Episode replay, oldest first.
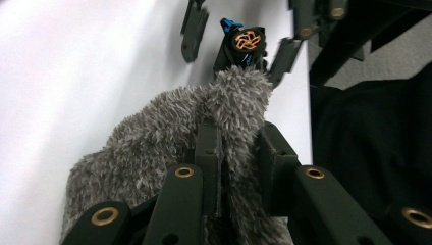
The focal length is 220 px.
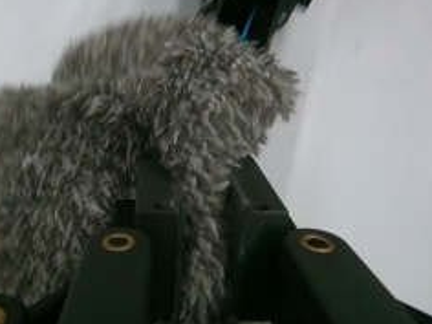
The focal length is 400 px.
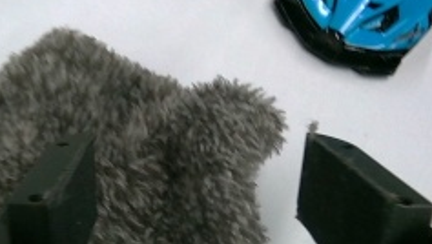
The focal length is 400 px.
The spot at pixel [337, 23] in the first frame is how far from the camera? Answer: About 41 centimetres.
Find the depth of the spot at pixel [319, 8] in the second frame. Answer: Estimated at 24 centimetres.
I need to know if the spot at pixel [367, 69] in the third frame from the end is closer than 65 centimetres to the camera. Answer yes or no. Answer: no
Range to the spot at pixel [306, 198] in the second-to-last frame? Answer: Roughly 20 centimetres.
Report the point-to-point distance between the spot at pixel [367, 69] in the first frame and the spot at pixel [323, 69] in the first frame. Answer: Close to 98 centimetres.
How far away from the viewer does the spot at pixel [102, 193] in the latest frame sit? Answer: Close to 12 centimetres.
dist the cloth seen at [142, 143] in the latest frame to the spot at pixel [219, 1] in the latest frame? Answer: Somewhere around 10 centimetres.
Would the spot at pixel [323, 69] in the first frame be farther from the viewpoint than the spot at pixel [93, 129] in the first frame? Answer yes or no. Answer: yes
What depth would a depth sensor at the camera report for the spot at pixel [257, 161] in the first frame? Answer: Close to 9 centimetres.
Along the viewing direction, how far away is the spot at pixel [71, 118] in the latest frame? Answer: 13 centimetres, roughly.
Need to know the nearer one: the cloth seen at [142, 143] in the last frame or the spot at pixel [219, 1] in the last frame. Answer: the cloth seen at [142, 143] in the last frame
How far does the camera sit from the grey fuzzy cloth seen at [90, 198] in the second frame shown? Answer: About 11 centimetres.
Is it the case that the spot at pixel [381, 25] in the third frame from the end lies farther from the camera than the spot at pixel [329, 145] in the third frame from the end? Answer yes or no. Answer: yes
